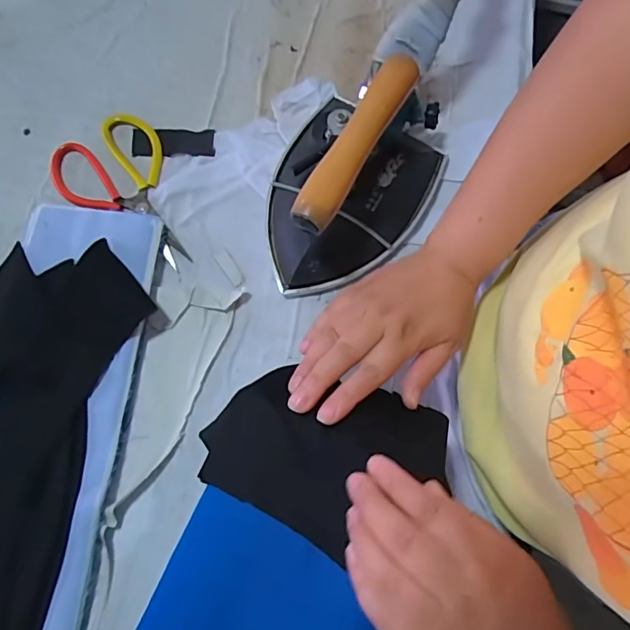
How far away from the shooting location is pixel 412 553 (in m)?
0.256

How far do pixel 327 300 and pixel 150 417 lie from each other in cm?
19.3

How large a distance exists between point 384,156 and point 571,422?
0.310 meters

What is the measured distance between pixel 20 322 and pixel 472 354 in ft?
1.267

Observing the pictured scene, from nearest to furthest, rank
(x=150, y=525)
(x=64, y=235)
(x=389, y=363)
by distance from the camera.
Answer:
1. (x=389, y=363)
2. (x=150, y=525)
3. (x=64, y=235)

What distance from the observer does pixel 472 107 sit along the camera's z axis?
0.538 m

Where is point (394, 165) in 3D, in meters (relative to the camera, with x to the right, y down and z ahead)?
(0.076, -0.143, 0.481)

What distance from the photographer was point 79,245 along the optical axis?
1.524ft

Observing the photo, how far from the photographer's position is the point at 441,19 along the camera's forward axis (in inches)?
17.00

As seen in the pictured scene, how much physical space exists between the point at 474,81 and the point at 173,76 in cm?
32.7

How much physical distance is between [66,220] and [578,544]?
479mm

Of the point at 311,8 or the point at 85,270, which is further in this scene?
the point at 311,8

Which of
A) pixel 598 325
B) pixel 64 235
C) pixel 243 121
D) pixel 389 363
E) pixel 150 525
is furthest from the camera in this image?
pixel 243 121

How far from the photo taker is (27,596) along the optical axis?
0.406 m

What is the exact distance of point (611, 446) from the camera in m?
0.234

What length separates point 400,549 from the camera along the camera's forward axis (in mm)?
258

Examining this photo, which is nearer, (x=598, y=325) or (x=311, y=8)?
(x=598, y=325)

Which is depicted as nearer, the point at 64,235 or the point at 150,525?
the point at 150,525

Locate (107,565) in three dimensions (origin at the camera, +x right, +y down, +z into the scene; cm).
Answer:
(-17.1, 20.6, 41.3)

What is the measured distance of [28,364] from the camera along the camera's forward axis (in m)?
0.438

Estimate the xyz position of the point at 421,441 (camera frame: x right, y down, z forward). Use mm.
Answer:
(70, 83, 330)

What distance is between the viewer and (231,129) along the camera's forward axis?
0.525m

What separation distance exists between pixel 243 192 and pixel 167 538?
12.75 inches
